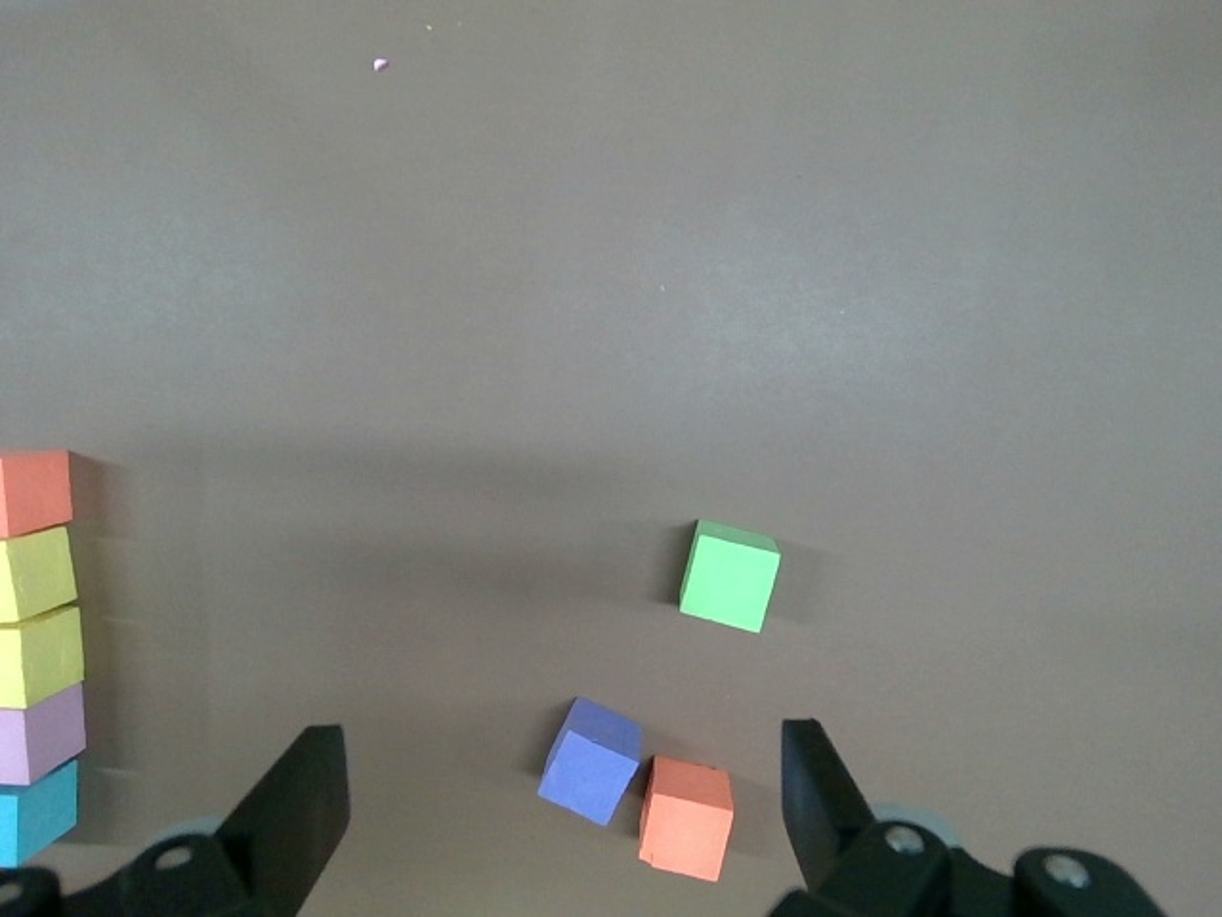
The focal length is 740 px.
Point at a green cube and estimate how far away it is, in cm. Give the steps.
Pixel: (732, 564)
Opposite edges: (688, 565), (771, 587)
Apparent span = sqrt((771 - 688)^2 + (587 - 565)^2) = 86 px
Real span: about 6.1 cm
Depth = focal length * real span / apparent span = 740 * 6.1 / 86 = 52.5 cm
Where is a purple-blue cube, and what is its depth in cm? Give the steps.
Pixel: (592, 765)
Opposite edges: (570, 808), (616, 714)
Apparent span = sqrt((616 - 570)^2 + (808 - 714)^2) = 105 px
Real span: about 7.7 cm
Depth = focal length * real span / apparent span = 740 * 7.7 / 105 = 54.3 cm
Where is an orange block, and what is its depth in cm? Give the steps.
Pixel: (690, 803)
Opposite edges: (643, 809), (731, 828)
Apparent span = sqrt((731 - 643)^2 + (828 - 809)^2) = 90 px
Real span: about 6.7 cm
Depth = focal length * real span / apparent span = 740 * 6.7 / 90 = 55.1 cm
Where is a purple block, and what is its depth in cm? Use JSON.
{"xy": [41, 736], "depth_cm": 58.1}
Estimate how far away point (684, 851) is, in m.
0.56
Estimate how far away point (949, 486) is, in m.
0.57
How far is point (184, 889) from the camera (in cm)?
9.6
